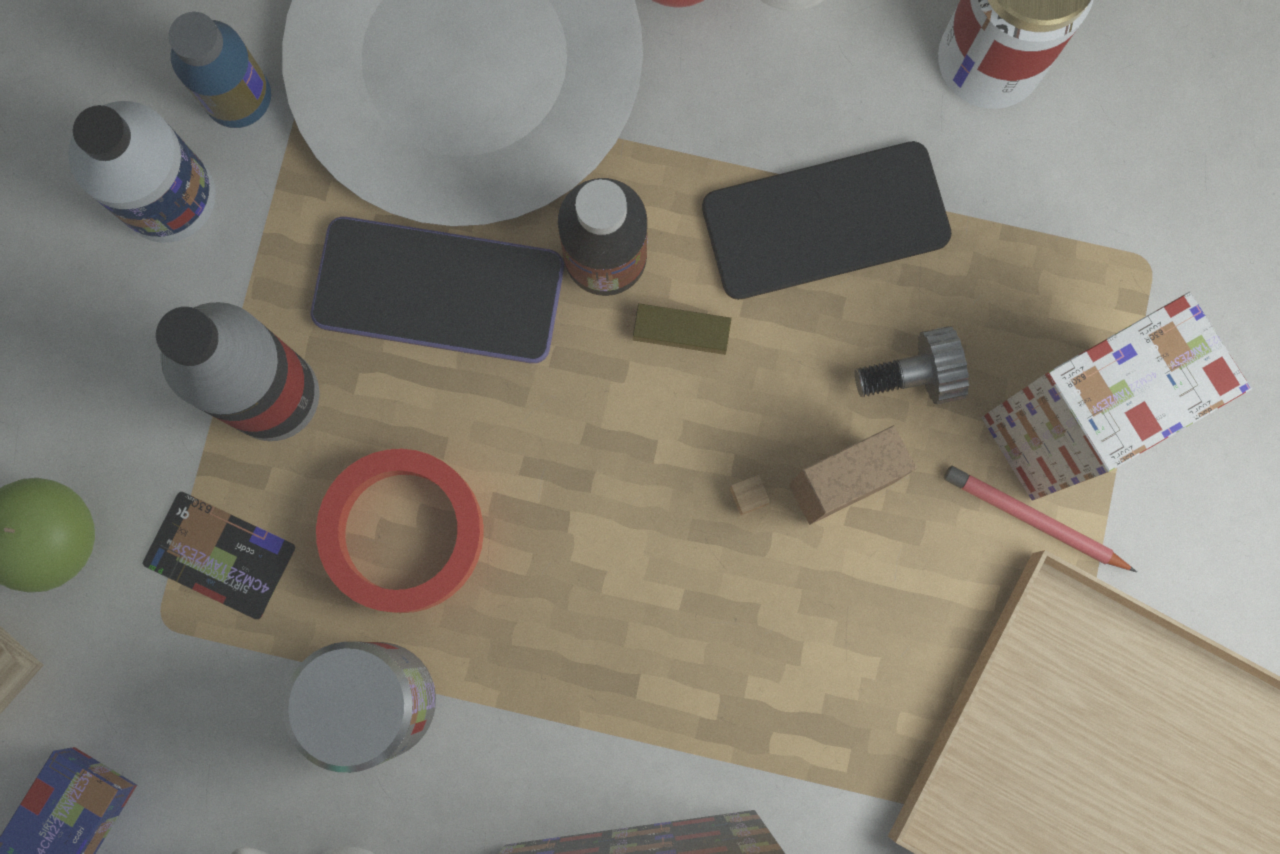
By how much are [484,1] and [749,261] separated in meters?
0.256

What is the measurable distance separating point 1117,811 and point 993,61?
479 mm

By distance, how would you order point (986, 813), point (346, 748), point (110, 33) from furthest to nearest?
point (110, 33), point (986, 813), point (346, 748)

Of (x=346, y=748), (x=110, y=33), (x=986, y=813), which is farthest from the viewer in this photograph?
(x=110, y=33)

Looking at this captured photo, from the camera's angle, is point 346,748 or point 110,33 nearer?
point 346,748

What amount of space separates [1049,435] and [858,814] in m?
0.272

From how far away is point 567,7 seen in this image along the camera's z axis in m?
1.036

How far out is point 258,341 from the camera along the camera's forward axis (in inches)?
33.96

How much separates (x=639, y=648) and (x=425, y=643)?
0.138 m

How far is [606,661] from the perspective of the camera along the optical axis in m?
0.980

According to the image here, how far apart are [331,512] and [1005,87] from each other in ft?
1.684

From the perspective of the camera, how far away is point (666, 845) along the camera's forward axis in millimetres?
853

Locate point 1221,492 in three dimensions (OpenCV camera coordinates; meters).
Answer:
(0.380, 0.043, 0.996)

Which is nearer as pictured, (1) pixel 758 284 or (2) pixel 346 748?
(2) pixel 346 748

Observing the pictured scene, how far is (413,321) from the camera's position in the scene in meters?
1.004

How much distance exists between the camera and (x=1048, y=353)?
3.310 ft

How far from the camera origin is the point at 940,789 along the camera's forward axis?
3.168 ft

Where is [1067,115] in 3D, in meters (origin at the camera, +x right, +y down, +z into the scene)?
(0.290, -0.211, 1.033)

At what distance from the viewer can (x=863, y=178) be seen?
3.338 ft

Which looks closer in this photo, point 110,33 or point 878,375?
point 878,375

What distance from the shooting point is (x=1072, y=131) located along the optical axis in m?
1.031

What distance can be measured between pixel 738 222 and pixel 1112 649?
1.207 feet

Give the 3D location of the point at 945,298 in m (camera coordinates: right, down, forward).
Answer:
(0.203, -0.086, 1.014)
